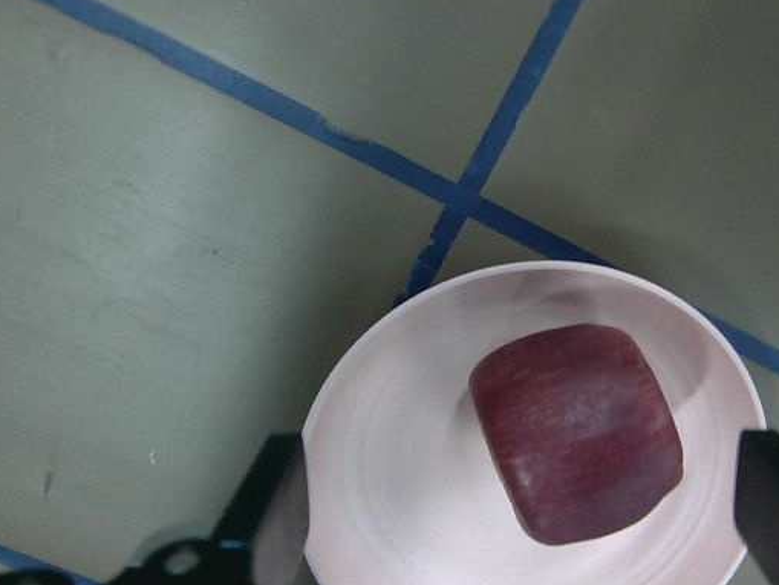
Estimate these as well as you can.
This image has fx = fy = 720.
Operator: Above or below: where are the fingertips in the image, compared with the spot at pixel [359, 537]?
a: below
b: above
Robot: b
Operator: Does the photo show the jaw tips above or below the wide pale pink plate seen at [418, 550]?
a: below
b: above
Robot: b
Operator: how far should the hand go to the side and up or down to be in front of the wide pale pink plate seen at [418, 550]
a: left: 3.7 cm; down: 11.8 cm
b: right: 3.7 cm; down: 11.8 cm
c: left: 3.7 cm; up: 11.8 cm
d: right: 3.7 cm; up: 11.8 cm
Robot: a
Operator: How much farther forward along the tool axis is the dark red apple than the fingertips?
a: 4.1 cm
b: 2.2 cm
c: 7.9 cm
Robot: c
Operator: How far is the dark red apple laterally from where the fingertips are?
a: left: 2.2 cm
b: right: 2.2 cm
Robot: b
